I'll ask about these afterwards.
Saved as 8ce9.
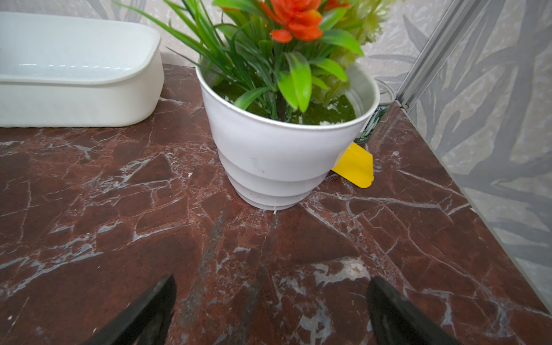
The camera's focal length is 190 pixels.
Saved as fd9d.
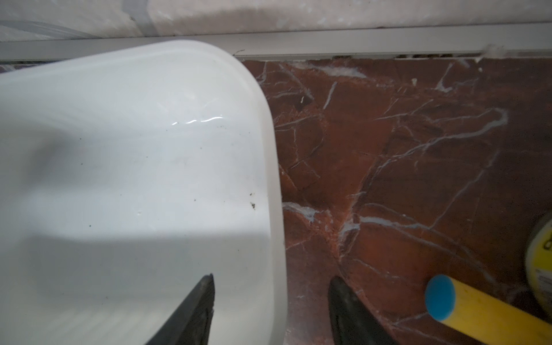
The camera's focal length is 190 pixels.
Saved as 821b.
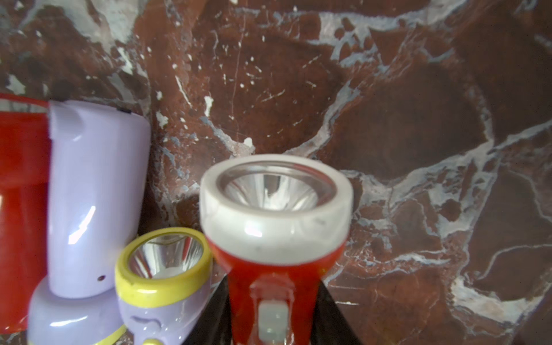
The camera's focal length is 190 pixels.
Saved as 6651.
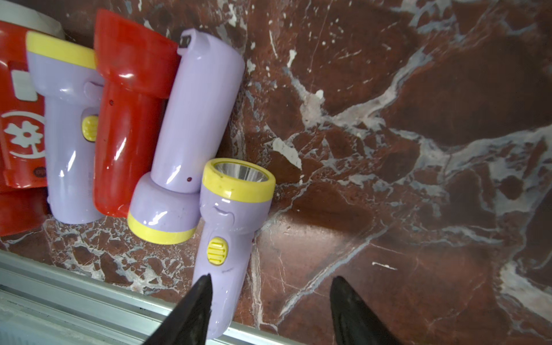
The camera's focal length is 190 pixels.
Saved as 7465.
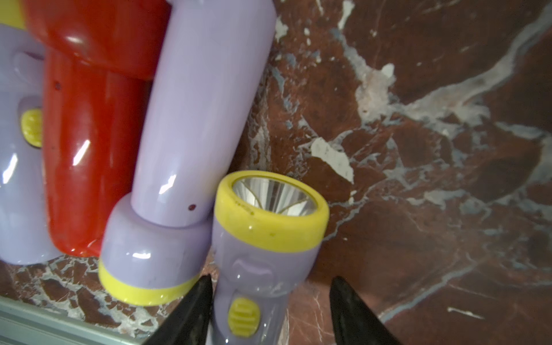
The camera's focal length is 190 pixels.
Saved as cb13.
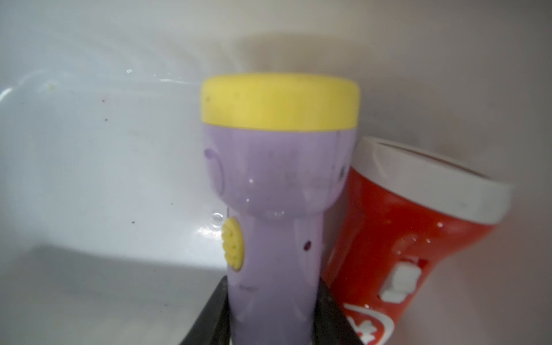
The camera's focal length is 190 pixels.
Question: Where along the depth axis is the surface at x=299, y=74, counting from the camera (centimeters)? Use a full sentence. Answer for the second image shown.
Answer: The surface at x=299, y=74 appears at a camera distance of 15.3 cm.

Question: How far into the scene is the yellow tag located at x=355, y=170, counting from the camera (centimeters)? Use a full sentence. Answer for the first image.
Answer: Seen from the camera, the yellow tag located at x=355, y=170 lies at a depth of 24.4 cm.

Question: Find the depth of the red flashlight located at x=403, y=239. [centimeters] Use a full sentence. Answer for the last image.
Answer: From the lens, the red flashlight located at x=403, y=239 is about 6.5 cm away.

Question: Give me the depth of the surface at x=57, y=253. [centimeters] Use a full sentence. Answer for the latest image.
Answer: The surface at x=57, y=253 lies at roughly 11.7 cm from the camera.

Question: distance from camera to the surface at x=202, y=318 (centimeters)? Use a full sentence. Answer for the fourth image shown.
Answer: From where the picture was taken, the surface at x=202, y=318 is about 8.5 cm away.

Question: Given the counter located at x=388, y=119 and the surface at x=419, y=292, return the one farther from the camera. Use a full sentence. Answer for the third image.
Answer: Looking at the counter located at x=388, y=119 and the surface at x=419, y=292, the one further back is the surface at x=419, y=292.

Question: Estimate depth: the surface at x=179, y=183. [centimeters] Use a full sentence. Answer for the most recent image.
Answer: The image puts the surface at x=179, y=183 at a depth of 10.3 cm.

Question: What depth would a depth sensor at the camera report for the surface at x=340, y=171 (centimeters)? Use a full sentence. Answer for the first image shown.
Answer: The surface at x=340, y=171 lies at roughly 23.6 cm from the camera.

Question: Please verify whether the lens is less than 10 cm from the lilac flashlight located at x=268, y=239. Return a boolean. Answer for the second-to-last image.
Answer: True

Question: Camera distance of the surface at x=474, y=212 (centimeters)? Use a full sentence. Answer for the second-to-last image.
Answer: The distance between the lens and the surface at x=474, y=212 is 9.2 cm.

